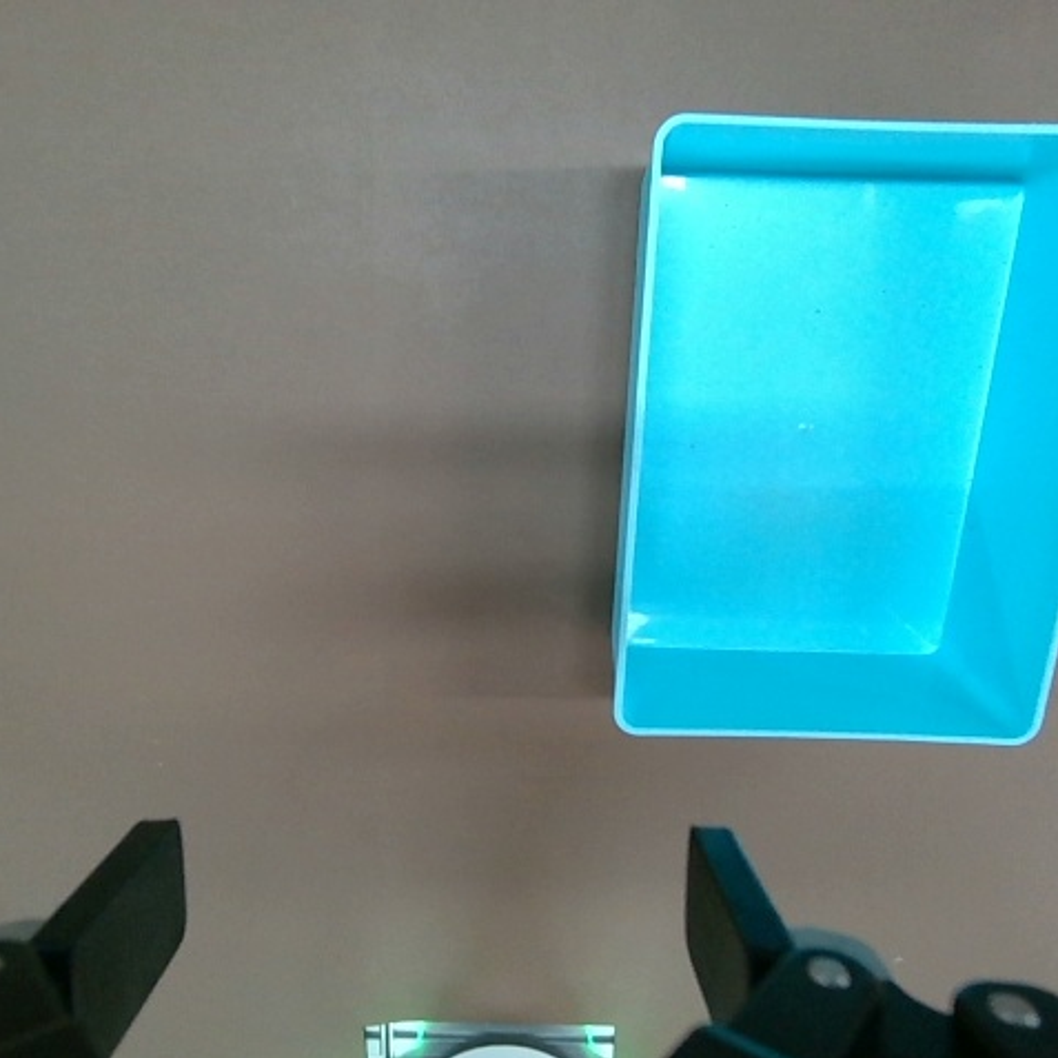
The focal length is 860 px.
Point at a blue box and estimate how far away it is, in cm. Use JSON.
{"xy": [886, 311], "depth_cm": 51.4}
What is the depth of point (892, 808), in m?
0.605
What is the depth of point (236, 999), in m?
0.662
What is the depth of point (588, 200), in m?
0.498
